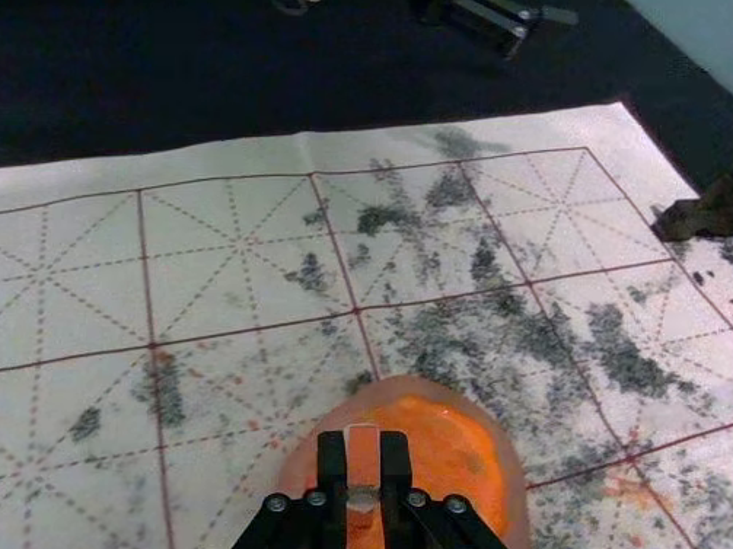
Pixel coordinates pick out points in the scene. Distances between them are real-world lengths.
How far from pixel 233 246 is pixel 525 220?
0.561 feet

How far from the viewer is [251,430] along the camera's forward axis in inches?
9.52

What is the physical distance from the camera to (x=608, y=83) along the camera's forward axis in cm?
45.1

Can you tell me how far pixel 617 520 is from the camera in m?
0.241

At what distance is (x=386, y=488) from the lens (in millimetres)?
144

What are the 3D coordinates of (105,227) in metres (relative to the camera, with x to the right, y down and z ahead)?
(-0.138, -0.025, 0.295)

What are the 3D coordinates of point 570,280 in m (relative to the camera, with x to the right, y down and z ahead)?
(0.112, 0.003, 0.322)

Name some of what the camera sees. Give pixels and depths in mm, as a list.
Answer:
- small pale block [363,456]: 151 mm
- round orange-inked dish [506,481]: 229 mm

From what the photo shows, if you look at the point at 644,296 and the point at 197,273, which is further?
the point at 644,296

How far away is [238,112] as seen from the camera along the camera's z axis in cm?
36.7

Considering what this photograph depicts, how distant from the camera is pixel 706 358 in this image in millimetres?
299

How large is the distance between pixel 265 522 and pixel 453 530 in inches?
1.61

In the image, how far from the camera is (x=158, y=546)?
210mm

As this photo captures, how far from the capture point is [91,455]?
0.739ft

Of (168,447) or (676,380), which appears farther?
(676,380)

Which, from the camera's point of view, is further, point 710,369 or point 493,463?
point 710,369

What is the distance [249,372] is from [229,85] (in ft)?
0.712

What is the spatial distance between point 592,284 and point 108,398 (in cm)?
25.3
